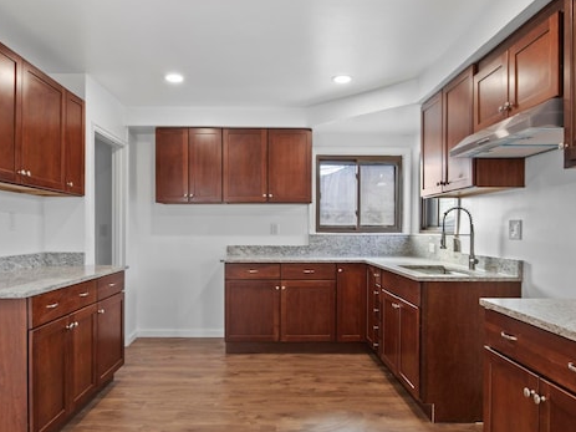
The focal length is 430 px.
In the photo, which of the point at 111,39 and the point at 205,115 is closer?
the point at 111,39

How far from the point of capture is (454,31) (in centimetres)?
266

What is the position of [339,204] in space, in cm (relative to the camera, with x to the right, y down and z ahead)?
(57, -12, 480)

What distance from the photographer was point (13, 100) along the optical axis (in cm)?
245

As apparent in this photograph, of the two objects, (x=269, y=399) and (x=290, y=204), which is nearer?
(x=269, y=399)

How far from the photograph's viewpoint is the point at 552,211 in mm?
2371

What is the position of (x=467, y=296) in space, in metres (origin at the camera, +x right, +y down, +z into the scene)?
(1.10, 0.50, 2.65)

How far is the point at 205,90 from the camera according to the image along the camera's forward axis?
3.78 metres

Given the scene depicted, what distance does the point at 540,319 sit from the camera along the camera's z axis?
146cm

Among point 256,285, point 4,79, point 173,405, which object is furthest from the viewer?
point 256,285

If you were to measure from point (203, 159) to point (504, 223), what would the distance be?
2.77 meters

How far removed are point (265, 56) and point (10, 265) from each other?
7.42ft

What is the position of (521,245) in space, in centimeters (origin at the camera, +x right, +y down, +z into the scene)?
(143, 19, 264)

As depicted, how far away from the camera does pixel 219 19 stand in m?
2.49

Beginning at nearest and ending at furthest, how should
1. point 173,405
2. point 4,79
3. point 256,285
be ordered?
point 4,79, point 173,405, point 256,285

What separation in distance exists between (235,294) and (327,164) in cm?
181

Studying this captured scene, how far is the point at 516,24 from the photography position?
218 centimetres

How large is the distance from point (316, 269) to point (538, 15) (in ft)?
8.53

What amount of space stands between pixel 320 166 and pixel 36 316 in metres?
3.35

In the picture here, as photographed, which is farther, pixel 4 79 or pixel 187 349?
pixel 187 349

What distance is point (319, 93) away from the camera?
12.8ft

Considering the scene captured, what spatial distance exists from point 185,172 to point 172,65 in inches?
51.0

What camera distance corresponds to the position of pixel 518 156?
2600mm
